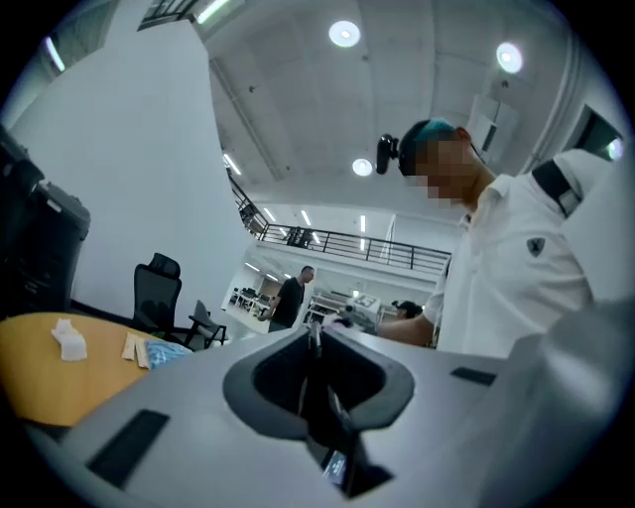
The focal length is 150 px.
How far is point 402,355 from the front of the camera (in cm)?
5.6

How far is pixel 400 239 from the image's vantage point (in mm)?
4010

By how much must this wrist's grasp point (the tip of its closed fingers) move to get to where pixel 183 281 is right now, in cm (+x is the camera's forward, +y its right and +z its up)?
(160.4, -189.0, -34.8)

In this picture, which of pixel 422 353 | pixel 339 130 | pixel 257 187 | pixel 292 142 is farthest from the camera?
pixel 257 187

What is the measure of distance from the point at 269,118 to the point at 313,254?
4.291 metres

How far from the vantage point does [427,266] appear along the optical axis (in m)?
3.534

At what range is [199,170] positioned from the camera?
1.627 m

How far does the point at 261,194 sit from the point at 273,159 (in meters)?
1.503

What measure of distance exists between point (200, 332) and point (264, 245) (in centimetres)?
359.9

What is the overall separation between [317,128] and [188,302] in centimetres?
492.8

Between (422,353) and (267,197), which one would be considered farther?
(267,197)

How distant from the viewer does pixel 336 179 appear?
4.632m

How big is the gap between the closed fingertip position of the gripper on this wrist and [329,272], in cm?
421.4

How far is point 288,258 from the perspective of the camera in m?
4.507

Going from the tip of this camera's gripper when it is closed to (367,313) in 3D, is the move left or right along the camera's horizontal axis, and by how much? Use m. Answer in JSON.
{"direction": "right", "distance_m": 0.120}

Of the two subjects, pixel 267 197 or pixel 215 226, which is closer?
pixel 215 226

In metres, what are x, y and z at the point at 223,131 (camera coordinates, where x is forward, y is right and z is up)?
(3.846, -3.155, 4.226)

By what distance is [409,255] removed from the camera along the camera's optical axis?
380.4 centimetres

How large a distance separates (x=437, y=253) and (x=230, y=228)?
5.088 metres

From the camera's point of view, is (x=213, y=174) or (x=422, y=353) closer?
(x=422, y=353)

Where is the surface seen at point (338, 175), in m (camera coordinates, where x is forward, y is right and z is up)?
(4.562, 0.782, 2.573)

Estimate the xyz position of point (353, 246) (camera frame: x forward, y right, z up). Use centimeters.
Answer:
(442.4, 116.6, 20.3)

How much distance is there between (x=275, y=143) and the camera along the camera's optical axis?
414.4 centimetres

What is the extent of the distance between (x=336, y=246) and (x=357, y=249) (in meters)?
0.653

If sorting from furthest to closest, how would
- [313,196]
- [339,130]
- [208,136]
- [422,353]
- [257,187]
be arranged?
[257,187] → [313,196] → [339,130] → [208,136] → [422,353]

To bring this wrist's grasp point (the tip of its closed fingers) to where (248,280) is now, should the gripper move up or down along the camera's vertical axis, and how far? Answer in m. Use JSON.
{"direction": "down", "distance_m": 1.174}

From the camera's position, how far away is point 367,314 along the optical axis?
0.339 metres
